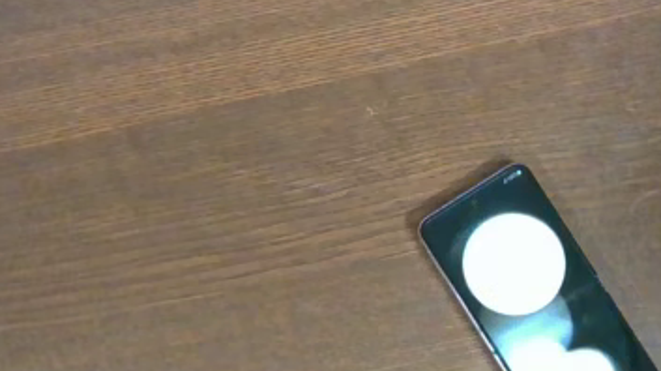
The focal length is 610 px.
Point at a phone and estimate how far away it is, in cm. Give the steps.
Position in the image: (502, 250)
Endpoints: (493, 352), (600, 283)
Span in the image = √((600 - 493)² + (352 - 283)²) = 127 px
Real span ≈ 7.1 cm
Distance from the camera = focal length · real span / span in the image = 610 · 7.1 / 127 = 34.1 cm
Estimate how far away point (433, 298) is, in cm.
34.6
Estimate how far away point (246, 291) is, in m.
0.348
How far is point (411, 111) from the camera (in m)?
0.347
